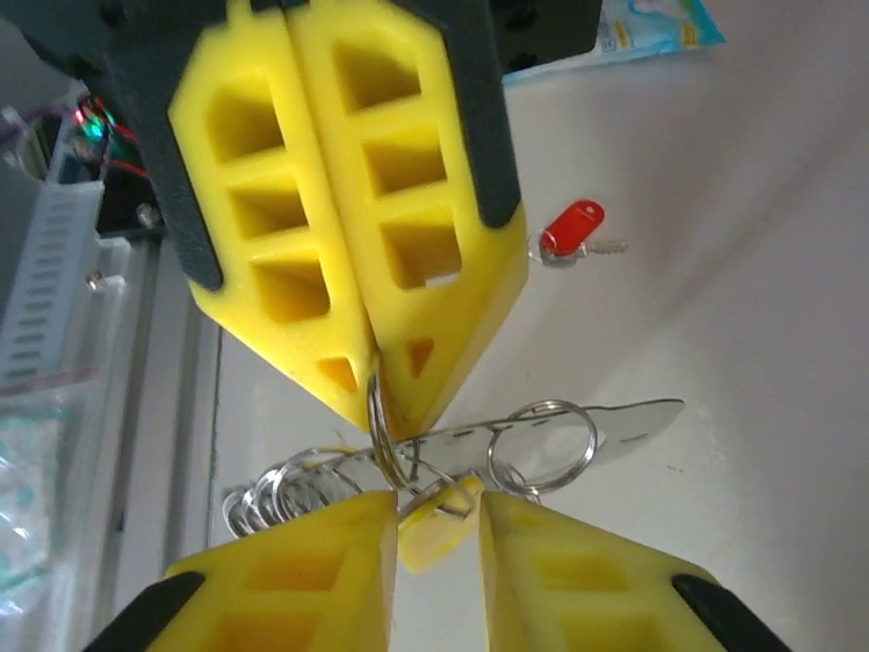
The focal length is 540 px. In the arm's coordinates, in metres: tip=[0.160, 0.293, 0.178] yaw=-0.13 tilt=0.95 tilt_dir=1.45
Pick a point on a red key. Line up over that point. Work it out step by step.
Red key: at (572, 227)
Spot straight below the gripper: (443, 572)
Error right in the picture: about 0.079 m
Error up in the picture: about 0.191 m
Picture right, in the arm's axes = (cos(yaw), sin(yaw)) = (cos(-0.13), sin(-0.13)) = (0.992, -0.130)
Picture up, in the arm's axes = (-sin(yaw), cos(yaw)) = (0.130, 0.992)
Move = error right * picture right + error up * picture up = 0.079 * (0.992, -0.130) + 0.191 * (0.130, 0.992) = (0.103, 0.179) m
Target = tip + move = (0.160, 0.293) + (0.103, 0.179) = (0.263, 0.472) m
Length of the move = sqrt(0.103^2 + 0.179^2) = 0.207 m
Lined up before the move (within 0.02 m)? 0.207 >= 0.02, so no
